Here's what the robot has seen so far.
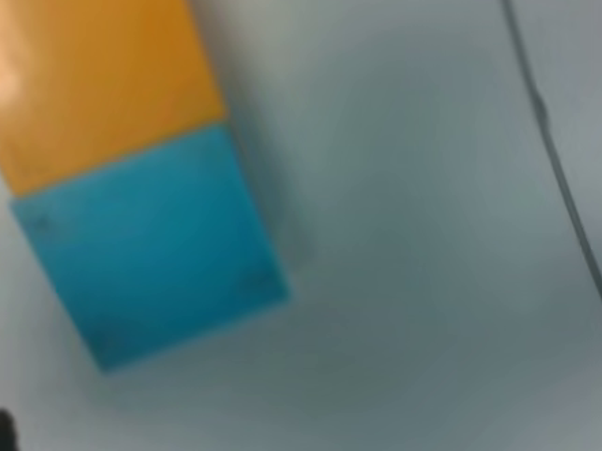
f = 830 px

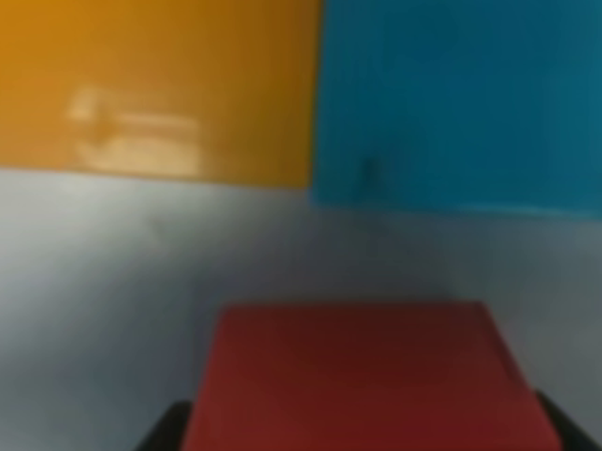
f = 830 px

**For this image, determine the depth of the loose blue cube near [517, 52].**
8.4 centimeters

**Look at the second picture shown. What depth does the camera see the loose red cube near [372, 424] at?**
9.7 centimeters

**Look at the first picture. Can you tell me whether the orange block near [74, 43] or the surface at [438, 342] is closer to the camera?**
The orange block near [74, 43]

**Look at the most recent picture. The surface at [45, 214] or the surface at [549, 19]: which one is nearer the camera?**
The surface at [549, 19]

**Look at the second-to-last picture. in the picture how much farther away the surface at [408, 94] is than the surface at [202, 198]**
3.5 centimeters

